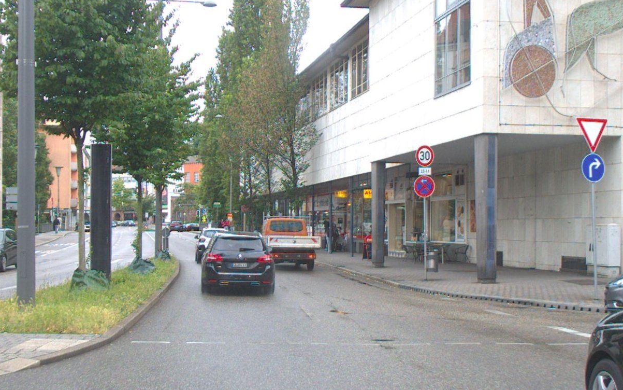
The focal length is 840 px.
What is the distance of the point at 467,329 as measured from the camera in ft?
44.8

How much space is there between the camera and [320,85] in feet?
158

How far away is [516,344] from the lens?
11.6 meters

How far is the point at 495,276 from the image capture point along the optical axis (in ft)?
83.4

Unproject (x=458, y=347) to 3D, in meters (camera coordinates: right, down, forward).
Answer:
(1.98, 1.96, 11.32)

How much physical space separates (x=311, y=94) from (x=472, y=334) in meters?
38.1

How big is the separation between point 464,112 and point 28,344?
52.5 feet

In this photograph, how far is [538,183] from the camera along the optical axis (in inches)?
1098

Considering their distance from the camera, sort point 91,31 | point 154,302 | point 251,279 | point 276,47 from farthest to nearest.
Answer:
point 276,47, point 251,279, point 154,302, point 91,31

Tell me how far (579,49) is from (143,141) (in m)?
12.1

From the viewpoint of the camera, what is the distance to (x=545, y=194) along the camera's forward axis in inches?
1082

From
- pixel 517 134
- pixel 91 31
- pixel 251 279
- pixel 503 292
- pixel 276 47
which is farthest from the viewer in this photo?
pixel 276 47

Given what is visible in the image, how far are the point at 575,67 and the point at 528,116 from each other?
6.08ft

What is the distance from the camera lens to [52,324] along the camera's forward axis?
38.9 feet

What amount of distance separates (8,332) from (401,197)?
28.8 metres

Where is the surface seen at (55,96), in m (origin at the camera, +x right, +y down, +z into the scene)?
(-4.90, -1.79, 15.83)

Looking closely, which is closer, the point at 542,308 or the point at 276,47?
the point at 542,308

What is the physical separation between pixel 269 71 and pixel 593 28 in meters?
27.1

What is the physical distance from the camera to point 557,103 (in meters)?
22.9

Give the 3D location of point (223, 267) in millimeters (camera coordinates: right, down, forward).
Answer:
(-2008, 1588, 18989)

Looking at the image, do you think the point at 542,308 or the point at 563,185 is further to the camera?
the point at 563,185

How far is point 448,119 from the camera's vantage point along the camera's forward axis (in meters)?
25.0
